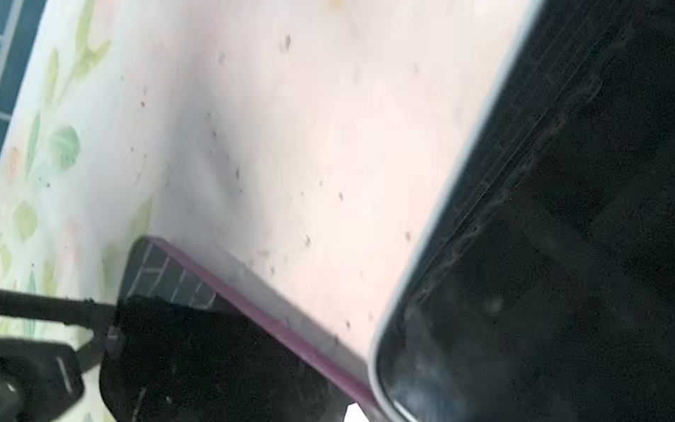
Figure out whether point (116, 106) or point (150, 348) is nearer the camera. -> point (150, 348)
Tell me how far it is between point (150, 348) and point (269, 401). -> 68 mm
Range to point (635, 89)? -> 87 mm
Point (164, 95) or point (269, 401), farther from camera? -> point (164, 95)
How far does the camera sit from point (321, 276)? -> 136 mm
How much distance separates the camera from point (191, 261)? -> 173 mm
